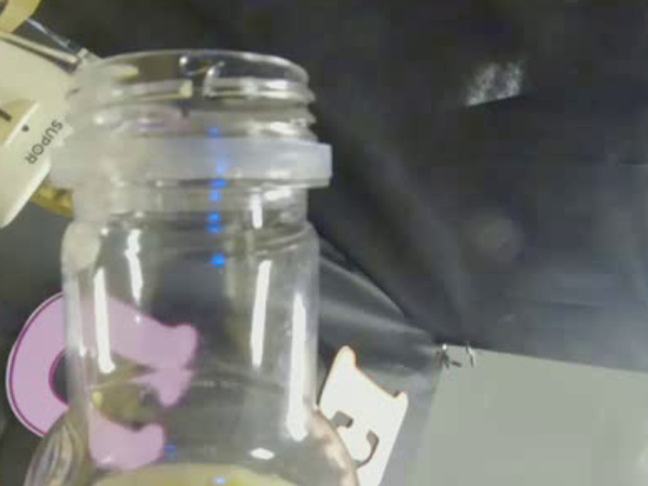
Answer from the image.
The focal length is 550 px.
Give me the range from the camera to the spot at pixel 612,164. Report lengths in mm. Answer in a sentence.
The range from the camera to the spot at pixel 612,164 is 764 millimeters.
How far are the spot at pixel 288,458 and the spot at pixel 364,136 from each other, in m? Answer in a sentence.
The spot at pixel 364,136 lies at a distance from the spot at pixel 288,458 of about 0.855 meters.
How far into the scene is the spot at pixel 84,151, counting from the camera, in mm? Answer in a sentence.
The spot at pixel 84,151 is at a depth of 75 millimeters.
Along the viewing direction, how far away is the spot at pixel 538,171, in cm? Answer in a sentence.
Seen from the camera, the spot at pixel 538,171 lies at a depth of 83.6 centimeters.
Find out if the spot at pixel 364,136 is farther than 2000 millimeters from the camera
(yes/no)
no
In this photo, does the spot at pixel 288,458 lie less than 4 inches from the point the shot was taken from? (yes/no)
yes
